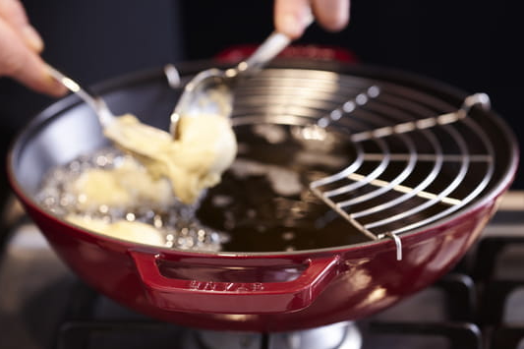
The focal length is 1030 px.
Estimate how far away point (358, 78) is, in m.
0.709
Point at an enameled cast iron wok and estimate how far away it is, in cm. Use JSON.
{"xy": [292, 233], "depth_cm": 58.4}
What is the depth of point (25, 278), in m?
0.681
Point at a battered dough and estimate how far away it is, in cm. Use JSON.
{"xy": [182, 151], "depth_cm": 58.6}
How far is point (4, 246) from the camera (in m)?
0.700
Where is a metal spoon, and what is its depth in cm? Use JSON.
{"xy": [223, 83], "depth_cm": 66.9}
